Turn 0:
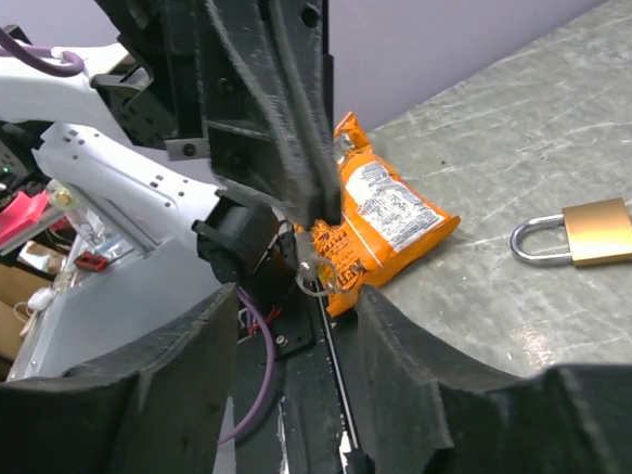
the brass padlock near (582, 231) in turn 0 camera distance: 388 millimetres
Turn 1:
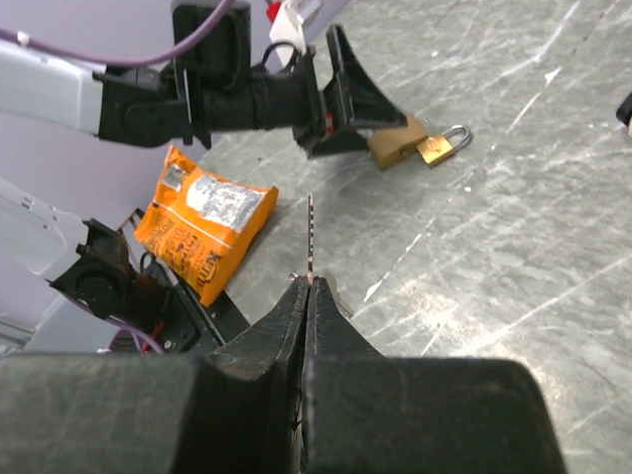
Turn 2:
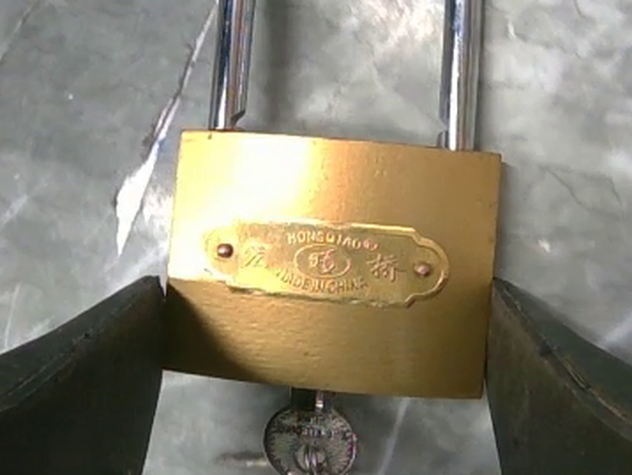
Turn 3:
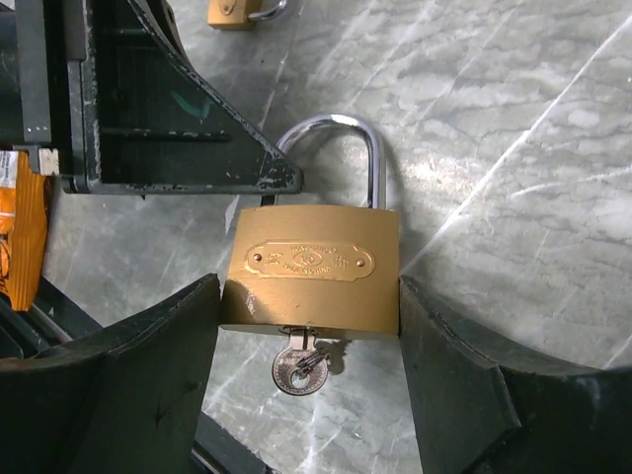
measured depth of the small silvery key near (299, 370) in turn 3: 159 millimetres
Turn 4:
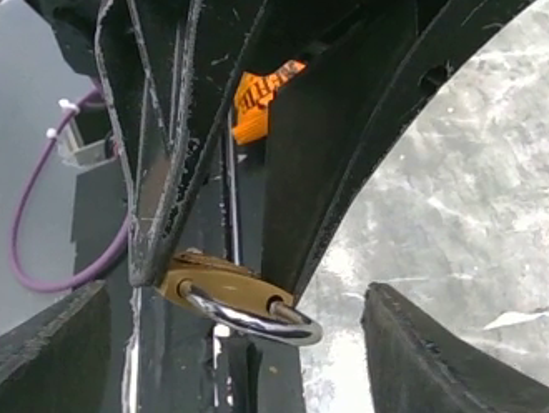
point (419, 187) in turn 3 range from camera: 177 millimetres
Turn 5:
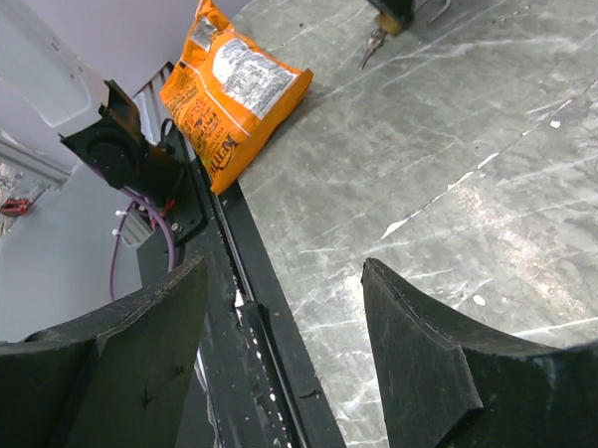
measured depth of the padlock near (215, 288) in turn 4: 172 millimetres
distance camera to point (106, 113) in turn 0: 320 millimetres
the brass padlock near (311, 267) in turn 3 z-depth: 141 millimetres
